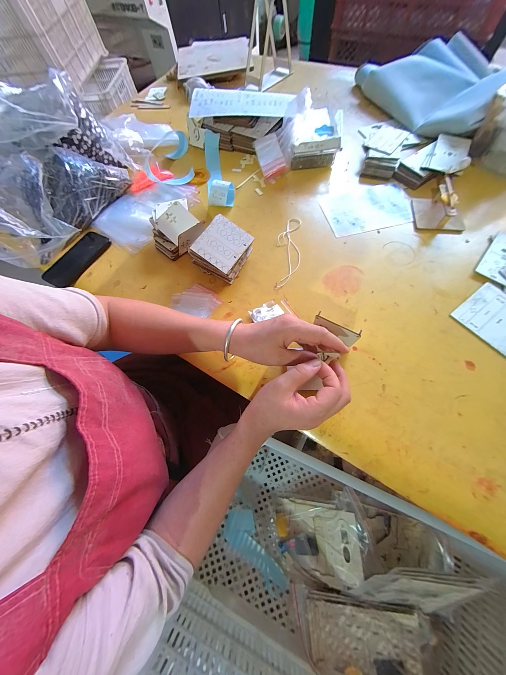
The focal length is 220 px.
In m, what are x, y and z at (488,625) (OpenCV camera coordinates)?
(0.458, 0.560, 0.425)

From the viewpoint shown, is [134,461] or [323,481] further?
[323,481]

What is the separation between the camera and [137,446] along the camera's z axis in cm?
25.1

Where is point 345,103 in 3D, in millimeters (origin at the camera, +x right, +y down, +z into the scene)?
(308, -780, 731)

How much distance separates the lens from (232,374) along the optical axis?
0.394 metres

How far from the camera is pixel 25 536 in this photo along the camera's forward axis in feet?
0.501

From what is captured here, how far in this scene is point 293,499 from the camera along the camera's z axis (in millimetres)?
617

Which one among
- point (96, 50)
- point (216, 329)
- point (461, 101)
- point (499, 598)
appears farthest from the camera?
point (96, 50)

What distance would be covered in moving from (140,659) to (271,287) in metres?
0.509

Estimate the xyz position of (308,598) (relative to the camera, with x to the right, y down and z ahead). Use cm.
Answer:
(13.0, 61.7, 51.6)

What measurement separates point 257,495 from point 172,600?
0.460 m

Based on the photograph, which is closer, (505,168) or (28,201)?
(28,201)

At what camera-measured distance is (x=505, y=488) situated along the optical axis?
0.302m

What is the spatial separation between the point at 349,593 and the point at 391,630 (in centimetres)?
11.4

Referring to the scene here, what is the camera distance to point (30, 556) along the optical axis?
0.505 feet

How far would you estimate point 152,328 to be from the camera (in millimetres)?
333

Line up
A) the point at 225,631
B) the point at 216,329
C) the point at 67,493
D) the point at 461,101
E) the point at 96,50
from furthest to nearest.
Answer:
the point at 96,50 > the point at 461,101 > the point at 225,631 > the point at 216,329 > the point at 67,493

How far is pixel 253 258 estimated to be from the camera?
496mm

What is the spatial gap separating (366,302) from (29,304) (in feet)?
1.655

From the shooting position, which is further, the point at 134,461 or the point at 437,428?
the point at 437,428

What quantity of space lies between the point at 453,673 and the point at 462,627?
0.087 meters

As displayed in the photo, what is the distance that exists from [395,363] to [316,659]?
2.407ft

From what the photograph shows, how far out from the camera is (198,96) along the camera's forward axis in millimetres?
627
